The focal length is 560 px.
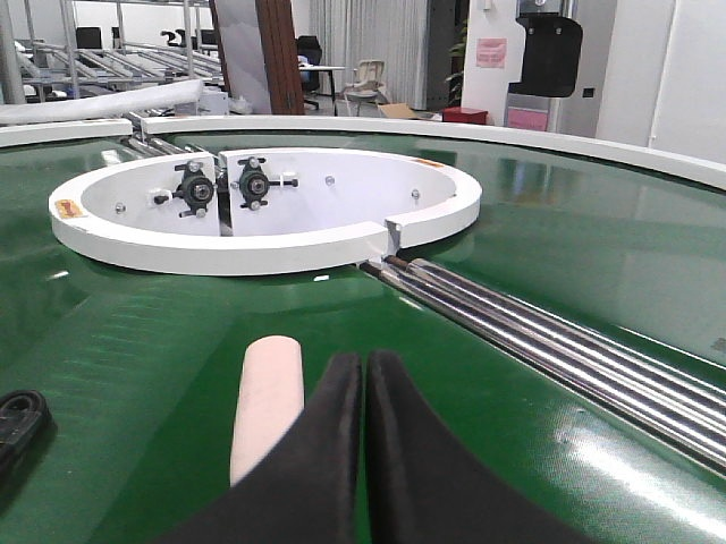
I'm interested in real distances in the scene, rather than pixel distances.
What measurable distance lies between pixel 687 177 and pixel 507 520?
4.113 ft

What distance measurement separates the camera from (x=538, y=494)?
0.34 m

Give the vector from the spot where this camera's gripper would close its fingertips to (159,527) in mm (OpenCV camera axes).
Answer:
(-112, 121, 189)

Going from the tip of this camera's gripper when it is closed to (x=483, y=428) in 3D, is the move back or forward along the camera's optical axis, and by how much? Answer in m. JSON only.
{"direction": "forward", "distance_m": 0.273}

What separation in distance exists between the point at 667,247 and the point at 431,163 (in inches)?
17.24

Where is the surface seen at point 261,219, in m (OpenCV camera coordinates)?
(-0.211, -0.070, 1.161)

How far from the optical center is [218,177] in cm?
109.3

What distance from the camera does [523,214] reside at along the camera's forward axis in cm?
89.9

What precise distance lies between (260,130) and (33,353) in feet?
4.17

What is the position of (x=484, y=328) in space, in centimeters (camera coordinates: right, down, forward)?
(11.5, 7.1, 53.2)

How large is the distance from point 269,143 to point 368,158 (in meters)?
0.45

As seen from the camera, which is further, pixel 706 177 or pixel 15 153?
pixel 15 153

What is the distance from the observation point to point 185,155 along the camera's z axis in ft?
3.48

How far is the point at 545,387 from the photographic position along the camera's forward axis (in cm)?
44.1

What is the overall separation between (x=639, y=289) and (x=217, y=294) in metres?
0.46

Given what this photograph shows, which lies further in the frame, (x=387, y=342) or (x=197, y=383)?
(x=387, y=342)

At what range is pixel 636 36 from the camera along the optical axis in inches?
129.55

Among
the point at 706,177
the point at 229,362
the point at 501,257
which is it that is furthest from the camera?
the point at 706,177

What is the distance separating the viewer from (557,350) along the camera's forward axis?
0.49m

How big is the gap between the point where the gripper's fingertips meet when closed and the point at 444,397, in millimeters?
322

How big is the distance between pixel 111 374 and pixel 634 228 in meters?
0.73

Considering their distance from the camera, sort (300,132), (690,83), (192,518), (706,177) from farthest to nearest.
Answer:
1. (690,83)
2. (300,132)
3. (706,177)
4. (192,518)

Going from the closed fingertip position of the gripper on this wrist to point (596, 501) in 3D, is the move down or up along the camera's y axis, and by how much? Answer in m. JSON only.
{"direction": "down", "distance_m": 0.117}

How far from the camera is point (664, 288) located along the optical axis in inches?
24.98

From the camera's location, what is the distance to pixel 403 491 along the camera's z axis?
0.07 meters

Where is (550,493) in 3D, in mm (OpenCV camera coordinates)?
(111, 144, 338)
